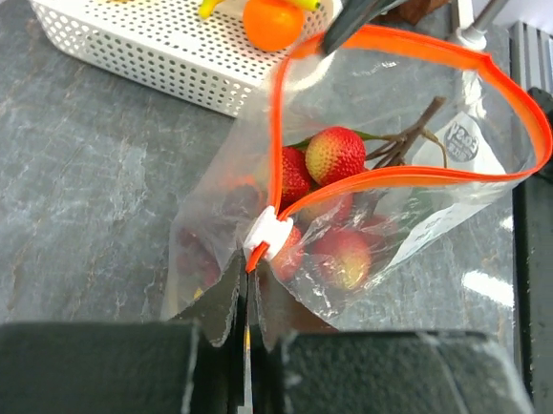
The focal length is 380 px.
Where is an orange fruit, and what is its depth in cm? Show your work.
Position in the image: (273, 21)
Edges: (243, 12), (298, 36)
Apparent size = √((298 - 243)² + (36 - 12)²) = 60 px
Actual size ≈ 7.7 cm
Depth = focal length · actual size / apparent size = 380 · 7.7 / 60 = 48.8 cm
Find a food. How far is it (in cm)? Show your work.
Position in the image: (335, 155)
Edges: (306, 164), (363, 143)
Apparent size = √((363 - 306)² + (164 - 143)²) = 61 px
Actual size ≈ 3.7 cm
Depth = focal length · actual size / apparent size = 380 · 3.7 / 61 = 23.0 cm
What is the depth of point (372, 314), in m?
0.380
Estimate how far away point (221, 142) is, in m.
0.434
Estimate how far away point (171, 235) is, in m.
0.368
